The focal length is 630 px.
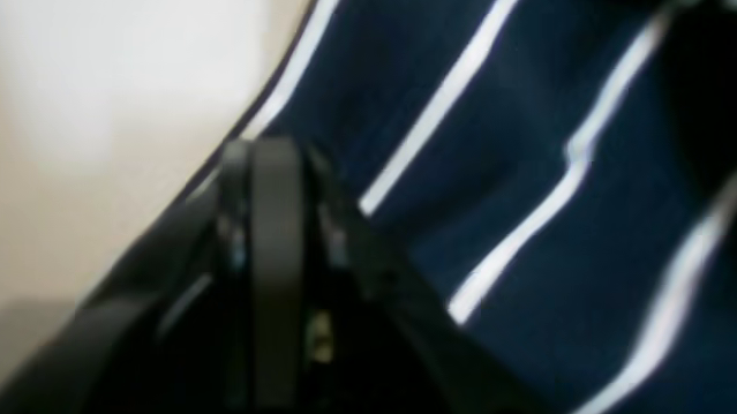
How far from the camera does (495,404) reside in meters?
0.066

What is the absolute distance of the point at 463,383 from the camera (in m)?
0.068

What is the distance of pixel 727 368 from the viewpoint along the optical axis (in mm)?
150

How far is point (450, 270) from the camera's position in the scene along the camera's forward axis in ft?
0.455

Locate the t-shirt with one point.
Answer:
[629, 138]

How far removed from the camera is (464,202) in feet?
0.464

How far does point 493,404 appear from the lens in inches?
2.59

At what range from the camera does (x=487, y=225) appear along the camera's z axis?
0.141 metres
